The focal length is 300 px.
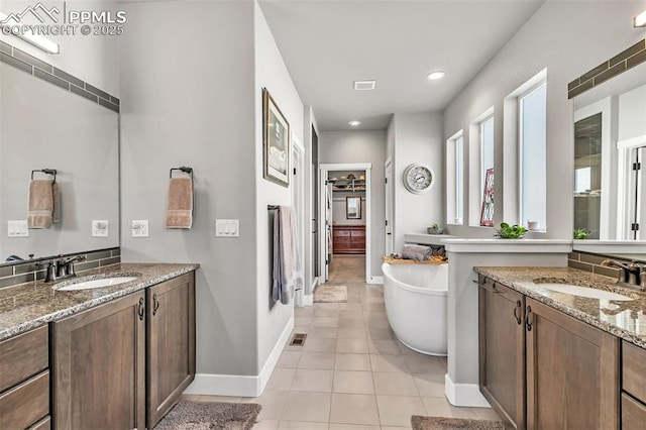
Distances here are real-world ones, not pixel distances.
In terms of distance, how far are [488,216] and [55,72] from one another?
3.85 m

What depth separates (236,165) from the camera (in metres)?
2.09

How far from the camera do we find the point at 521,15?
2.27 metres

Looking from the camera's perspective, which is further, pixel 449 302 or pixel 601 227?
pixel 449 302

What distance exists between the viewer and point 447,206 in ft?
14.2

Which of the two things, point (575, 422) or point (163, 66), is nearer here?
point (575, 422)

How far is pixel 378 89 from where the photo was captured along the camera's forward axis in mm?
3646

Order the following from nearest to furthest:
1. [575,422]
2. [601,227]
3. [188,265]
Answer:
[575,422] < [601,227] < [188,265]

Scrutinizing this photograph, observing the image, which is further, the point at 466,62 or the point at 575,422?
the point at 466,62

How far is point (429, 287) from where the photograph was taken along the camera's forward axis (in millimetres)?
3486

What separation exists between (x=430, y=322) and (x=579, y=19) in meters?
2.33

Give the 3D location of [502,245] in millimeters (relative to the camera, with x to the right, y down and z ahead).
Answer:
(1173, 202, 1939)

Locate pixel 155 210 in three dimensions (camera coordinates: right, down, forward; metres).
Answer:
(-1.21, -0.03, 2.14)

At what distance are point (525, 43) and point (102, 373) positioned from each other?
350cm

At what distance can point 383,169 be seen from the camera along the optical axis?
5465 mm

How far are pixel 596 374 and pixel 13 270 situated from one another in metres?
2.54

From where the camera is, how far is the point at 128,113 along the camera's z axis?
215 centimetres

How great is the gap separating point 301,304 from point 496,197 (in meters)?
2.75

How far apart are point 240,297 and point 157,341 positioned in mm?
560

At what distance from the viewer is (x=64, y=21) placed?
5.88 ft

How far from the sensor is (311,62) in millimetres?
2988

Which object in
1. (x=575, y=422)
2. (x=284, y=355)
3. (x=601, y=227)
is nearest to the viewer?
(x=575, y=422)

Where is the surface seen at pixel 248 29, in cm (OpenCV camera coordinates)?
(-52, -130, 208)
